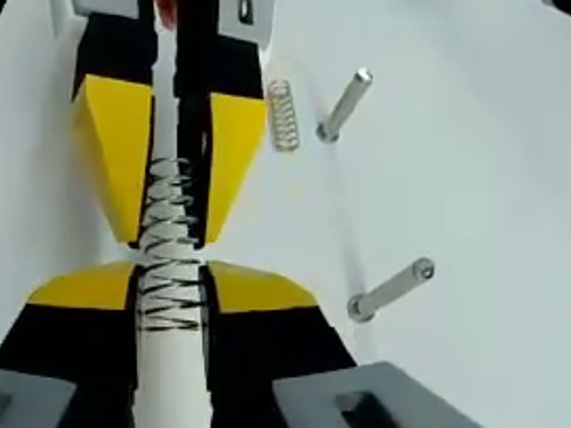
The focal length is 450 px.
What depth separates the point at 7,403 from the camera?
56 mm

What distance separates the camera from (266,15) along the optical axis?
0.496 ft

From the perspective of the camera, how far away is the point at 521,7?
2.299 feet

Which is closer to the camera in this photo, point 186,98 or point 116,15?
point 116,15

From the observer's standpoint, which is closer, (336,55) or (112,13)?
(112,13)

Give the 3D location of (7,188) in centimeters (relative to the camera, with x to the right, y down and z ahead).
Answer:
(-14.2, -0.7, 20.1)

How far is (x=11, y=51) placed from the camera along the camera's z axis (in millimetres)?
246

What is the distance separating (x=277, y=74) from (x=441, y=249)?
18.0 centimetres

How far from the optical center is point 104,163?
11.7 centimetres

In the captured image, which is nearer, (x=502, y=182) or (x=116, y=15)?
(x=116, y=15)

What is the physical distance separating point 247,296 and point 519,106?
490 millimetres

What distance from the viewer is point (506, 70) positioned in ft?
1.692

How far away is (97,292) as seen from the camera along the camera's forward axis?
9.8 cm

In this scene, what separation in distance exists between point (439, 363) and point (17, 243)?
0.789 ft

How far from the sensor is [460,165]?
361 mm

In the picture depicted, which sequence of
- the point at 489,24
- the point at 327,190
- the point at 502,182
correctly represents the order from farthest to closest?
the point at 489,24 → the point at 502,182 → the point at 327,190

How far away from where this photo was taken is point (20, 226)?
0.194m

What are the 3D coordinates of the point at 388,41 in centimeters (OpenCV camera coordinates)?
(11.4, -16.9, 43.4)

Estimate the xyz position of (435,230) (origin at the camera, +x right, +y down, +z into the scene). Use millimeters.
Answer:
(106, 17, 306)

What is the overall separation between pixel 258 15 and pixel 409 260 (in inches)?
7.51

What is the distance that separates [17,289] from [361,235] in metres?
0.195

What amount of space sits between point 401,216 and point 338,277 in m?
0.074

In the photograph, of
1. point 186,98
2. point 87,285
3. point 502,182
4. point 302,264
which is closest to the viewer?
point 87,285
